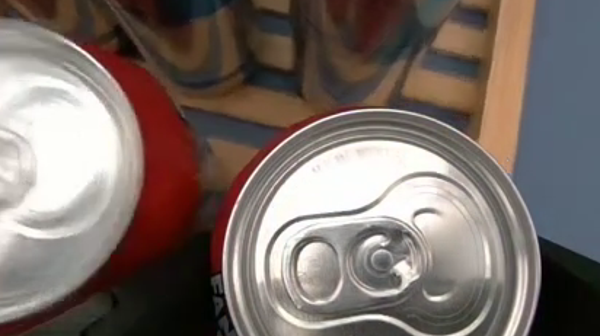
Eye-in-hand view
What distance is the red can at <380, 262> from the robot's fingertips in millimetres?
=> 27 mm.
